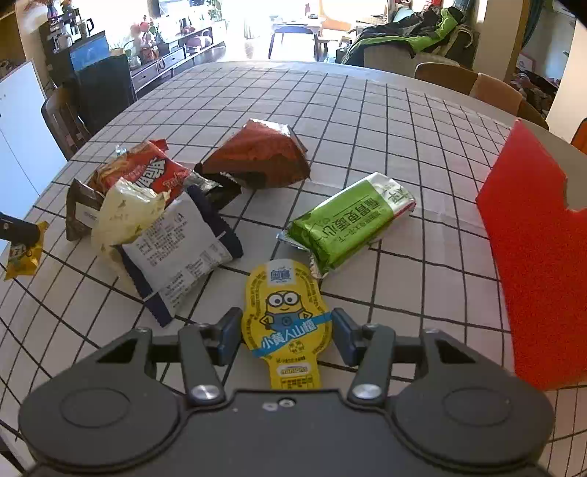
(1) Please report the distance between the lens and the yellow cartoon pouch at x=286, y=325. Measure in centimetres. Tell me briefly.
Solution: Depth: 13.7 cm.
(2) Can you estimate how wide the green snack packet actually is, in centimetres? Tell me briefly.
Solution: I'd put it at 4.4 cm.
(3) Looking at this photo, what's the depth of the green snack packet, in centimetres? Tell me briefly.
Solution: The depth is 19.5 cm.
